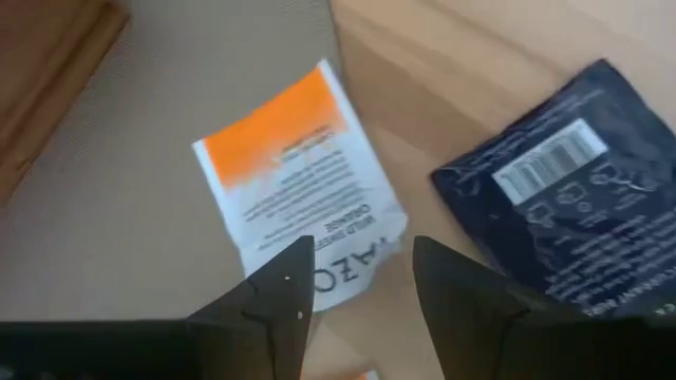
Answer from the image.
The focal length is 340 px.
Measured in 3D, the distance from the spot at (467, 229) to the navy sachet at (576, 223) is 3 cm.
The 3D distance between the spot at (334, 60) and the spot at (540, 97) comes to 7 cm.
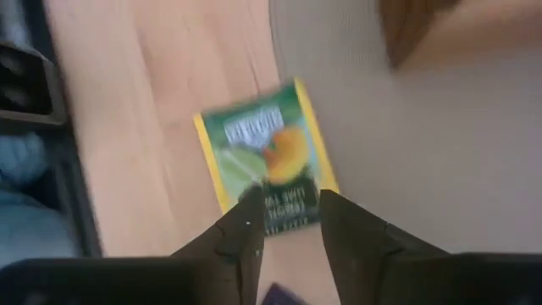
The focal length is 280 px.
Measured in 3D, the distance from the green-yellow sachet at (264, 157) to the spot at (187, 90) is 6 cm.
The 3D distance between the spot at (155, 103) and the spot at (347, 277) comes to 14 cm.
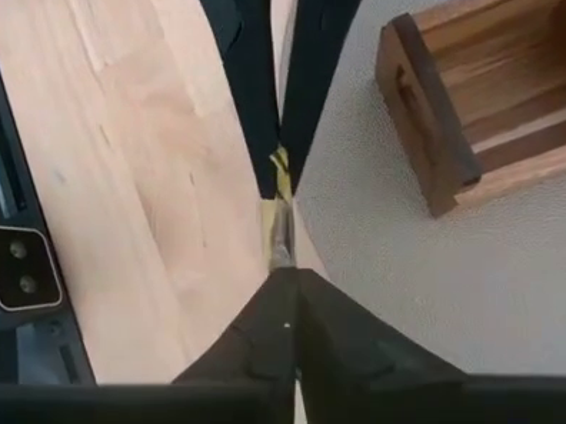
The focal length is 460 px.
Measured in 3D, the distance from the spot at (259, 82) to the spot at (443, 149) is 9 cm.
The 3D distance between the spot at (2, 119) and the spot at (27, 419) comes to 29 cm.
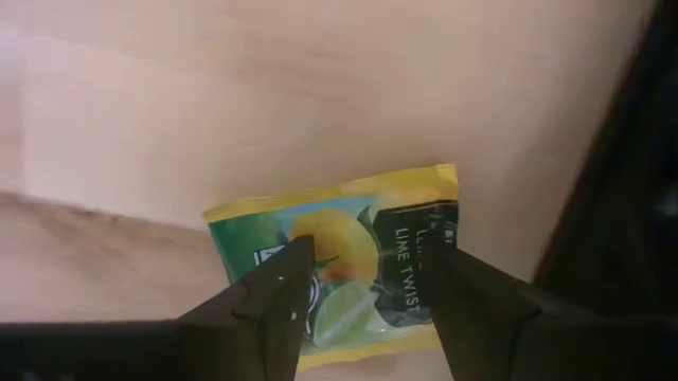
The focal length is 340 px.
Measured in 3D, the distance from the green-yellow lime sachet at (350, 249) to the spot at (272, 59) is 6 cm.
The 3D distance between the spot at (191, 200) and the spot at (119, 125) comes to 3 cm.
